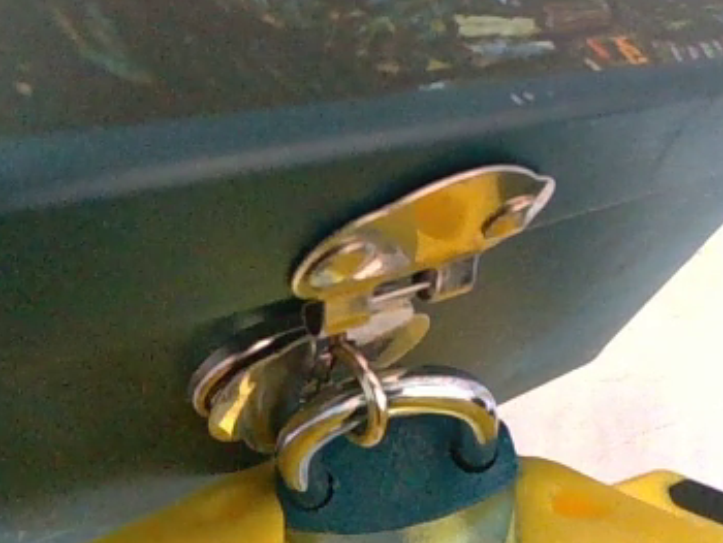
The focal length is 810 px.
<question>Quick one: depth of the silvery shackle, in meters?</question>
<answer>0.075 m.</answer>
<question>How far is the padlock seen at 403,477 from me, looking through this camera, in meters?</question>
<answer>0.080 m.</answer>
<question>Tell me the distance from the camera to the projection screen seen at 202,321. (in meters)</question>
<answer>The camera can't see the projection screen from here.</answer>
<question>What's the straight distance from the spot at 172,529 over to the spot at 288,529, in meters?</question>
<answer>0.011 m.</answer>
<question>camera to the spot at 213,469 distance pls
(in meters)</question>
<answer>0.093 m.</answer>
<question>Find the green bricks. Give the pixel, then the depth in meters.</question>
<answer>I can't tell, because I don't see any green bricks.</answer>
